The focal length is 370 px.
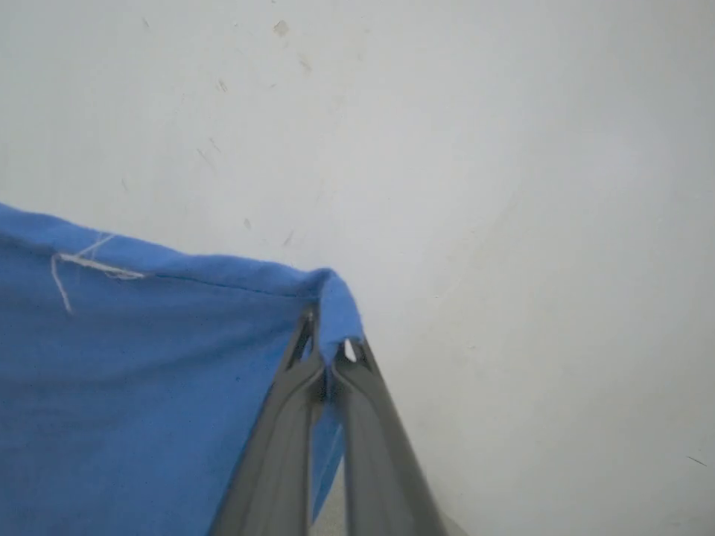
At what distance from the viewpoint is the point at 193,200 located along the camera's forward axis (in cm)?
50.0

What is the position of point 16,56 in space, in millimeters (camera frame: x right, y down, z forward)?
(-474, -296, 455)

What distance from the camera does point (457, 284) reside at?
0.484 m

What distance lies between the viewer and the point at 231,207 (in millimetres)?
494

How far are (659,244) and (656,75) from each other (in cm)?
17.9

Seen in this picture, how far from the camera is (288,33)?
1.316ft

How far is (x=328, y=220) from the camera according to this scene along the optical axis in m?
0.478

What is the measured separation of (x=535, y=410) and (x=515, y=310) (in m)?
0.170

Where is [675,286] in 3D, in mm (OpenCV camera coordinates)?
(369, 21, 445)

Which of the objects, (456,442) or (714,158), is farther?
(456,442)

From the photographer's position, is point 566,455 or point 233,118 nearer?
point 233,118

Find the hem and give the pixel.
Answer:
(334, 298)

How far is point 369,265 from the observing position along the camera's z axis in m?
0.494

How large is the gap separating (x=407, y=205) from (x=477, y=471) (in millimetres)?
463

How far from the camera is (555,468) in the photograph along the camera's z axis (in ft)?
1.913

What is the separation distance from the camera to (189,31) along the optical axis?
0.413m

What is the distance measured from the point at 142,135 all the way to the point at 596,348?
66.2cm

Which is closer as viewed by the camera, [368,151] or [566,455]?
[368,151]
